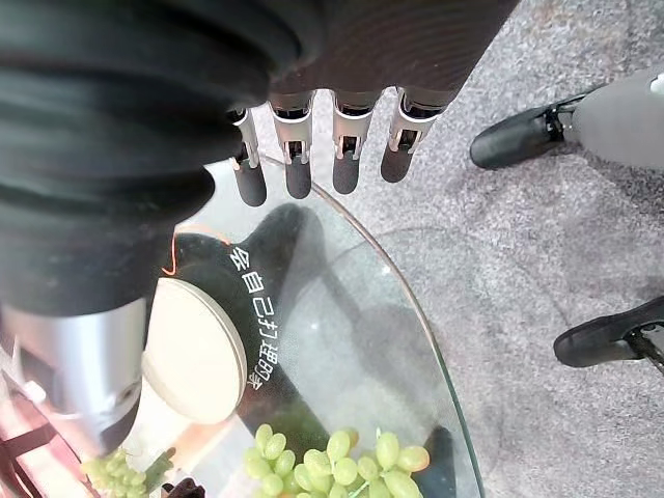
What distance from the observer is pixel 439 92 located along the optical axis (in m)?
0.09

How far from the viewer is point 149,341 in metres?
0.44

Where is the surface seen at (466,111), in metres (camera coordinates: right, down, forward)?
(0.252, -0.264, 0.558)

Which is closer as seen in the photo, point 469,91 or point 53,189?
point 53,189

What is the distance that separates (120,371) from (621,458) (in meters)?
0.90

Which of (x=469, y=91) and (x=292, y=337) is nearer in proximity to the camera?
(x=292, y=337)

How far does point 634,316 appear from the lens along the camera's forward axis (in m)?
0.51

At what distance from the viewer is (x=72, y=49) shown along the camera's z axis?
0.03 m

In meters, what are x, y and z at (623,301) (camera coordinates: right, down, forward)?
(0.503, 0.056, 0.543)

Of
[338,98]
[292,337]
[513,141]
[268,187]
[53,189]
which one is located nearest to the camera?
[53,189]

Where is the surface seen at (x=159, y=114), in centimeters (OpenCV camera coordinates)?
(-2.1, -2.0, 4.4)

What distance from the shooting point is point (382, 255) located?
0.925 ft

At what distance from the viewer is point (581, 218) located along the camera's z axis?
0.54 m

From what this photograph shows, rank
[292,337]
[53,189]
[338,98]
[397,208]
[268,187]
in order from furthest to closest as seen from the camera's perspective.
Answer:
[397,208] > [292,337] > [268,187] > [338,98] > [53,189]

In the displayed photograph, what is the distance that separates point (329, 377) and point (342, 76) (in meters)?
0.32

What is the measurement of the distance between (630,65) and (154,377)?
0.79m

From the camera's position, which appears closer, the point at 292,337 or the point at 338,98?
the point at 338,98

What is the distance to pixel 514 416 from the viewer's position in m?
0.69

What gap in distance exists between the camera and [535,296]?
59.7 cm

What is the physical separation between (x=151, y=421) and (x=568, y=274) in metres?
0.74

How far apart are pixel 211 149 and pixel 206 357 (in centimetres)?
37.7

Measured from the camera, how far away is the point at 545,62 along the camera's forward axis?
49.6 centimetres

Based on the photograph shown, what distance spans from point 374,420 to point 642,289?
0.52m
